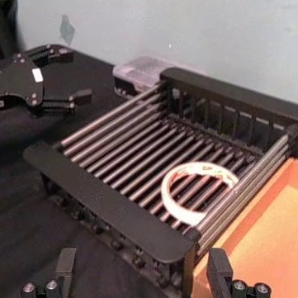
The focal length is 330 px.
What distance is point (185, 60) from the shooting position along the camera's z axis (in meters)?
0.59

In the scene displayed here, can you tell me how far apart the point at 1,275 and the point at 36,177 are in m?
0.15

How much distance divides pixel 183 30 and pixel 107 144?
25.3cm

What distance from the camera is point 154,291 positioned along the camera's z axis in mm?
308

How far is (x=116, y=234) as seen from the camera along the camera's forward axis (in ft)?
1.10

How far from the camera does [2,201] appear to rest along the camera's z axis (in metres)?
0.42

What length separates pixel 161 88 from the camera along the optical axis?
0.48m

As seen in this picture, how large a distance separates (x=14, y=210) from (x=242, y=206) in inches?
10.82

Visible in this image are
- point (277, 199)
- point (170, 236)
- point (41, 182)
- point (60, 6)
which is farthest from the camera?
point (60, 6)

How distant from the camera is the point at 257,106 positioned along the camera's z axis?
0.40 m

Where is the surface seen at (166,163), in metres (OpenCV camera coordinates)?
(0.023, 0.021, 0.448)

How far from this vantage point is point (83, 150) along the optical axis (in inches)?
16.68

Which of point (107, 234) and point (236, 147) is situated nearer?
point (107, 234)

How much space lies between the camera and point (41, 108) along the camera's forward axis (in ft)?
1.23

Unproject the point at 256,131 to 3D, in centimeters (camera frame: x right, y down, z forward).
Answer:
(16.0, -2.6, 49.7)

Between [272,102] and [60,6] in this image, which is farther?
[60,6]

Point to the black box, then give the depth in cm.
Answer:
(113, 218), 27.0 cm

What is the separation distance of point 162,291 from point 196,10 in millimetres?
422
